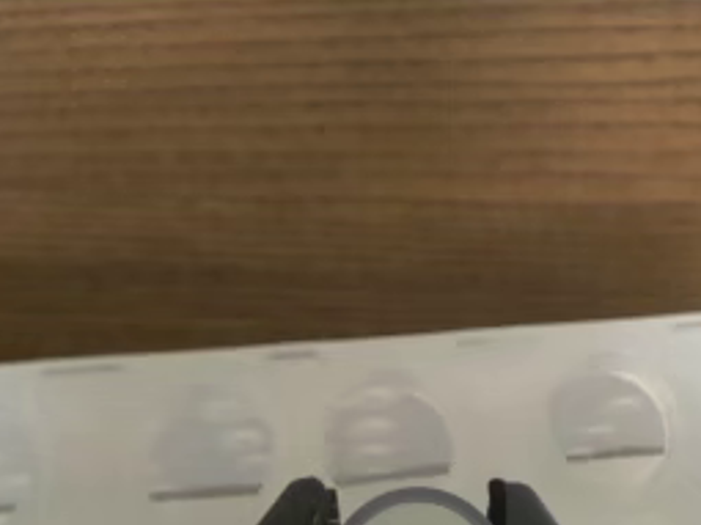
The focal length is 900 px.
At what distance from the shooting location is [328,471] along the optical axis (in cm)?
12.8

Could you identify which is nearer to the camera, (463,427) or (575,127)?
(463,427)

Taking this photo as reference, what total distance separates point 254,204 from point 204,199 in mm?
14

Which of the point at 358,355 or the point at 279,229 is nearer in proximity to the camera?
the point at 358,355

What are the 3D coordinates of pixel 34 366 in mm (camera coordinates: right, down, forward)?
(-46, 15, 133)

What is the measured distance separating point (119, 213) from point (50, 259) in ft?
0.071

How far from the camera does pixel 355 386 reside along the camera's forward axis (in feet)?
0.432

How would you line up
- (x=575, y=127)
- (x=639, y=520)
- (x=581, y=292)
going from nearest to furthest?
(x=639, y=520)
(x=581, y=292)
(x=575, y=127)

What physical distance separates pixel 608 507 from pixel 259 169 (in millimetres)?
155

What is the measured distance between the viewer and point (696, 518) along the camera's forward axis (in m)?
0.124

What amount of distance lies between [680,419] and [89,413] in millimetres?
85

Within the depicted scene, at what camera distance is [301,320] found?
0.233 meters

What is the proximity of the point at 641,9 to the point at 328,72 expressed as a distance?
0.102m

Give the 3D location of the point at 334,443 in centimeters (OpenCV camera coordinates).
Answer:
(-0.2, 2.6, 12.9)

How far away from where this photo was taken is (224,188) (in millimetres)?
251

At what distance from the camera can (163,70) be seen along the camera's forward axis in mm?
268

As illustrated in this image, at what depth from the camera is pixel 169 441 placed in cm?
12.9

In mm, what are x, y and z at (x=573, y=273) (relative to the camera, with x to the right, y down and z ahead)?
(60, 3, 238)

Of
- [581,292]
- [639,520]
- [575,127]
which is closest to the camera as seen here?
[639,520]

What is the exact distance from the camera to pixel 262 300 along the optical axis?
9.29 inches

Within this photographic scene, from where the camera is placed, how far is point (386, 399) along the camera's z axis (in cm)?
13.1

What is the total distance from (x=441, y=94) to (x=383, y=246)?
2.07 inches
